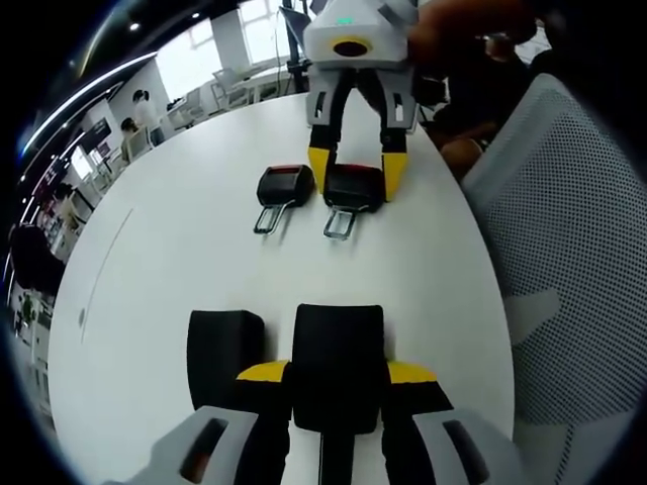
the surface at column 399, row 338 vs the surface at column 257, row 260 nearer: The surface at column 399, row 338.
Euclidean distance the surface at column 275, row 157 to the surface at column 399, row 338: 10.6 in.
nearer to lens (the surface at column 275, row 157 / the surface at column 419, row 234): The surface at column 419, row 234.
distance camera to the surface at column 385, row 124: 6.3 in.
